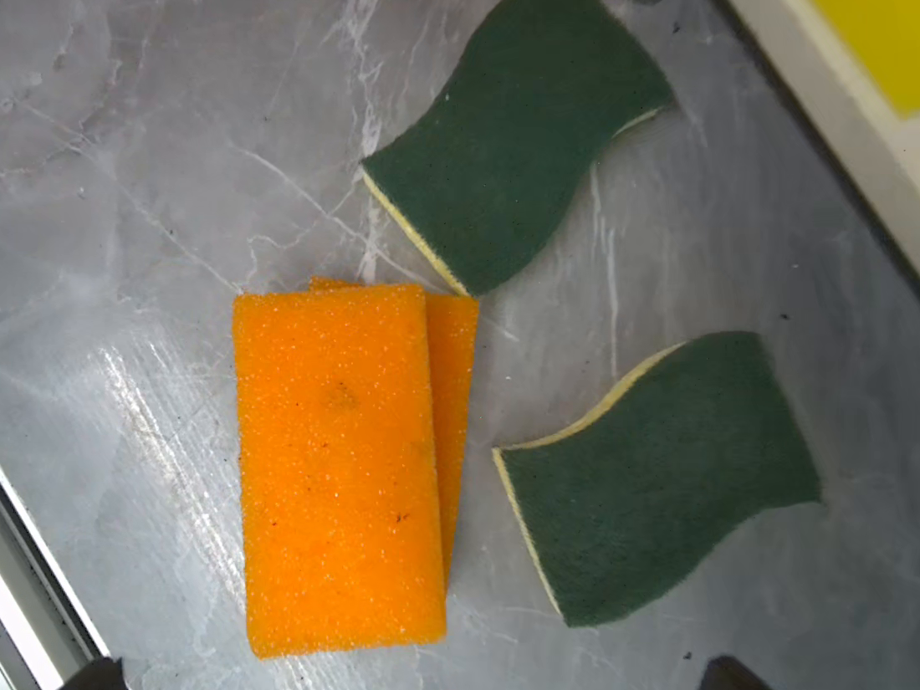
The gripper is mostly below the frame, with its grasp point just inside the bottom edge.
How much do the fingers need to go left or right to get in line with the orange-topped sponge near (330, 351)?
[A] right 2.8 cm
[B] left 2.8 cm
[B] left 2.8 cm
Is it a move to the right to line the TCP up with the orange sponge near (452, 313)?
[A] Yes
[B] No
[A] Yes
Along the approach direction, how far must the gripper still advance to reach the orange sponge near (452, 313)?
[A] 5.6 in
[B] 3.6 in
[A] 5.6 in
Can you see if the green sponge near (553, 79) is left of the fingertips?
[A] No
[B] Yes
[A] No
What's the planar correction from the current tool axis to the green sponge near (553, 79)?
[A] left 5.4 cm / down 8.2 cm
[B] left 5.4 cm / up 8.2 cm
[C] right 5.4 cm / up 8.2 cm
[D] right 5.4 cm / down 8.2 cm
[C] right 5.4 cm / up 8.2 cm
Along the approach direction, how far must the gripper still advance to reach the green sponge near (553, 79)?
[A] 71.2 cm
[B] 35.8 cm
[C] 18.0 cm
[C] 18.0 cm
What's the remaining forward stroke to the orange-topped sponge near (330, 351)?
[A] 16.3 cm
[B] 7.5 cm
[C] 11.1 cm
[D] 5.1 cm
[C] 11.1 cm
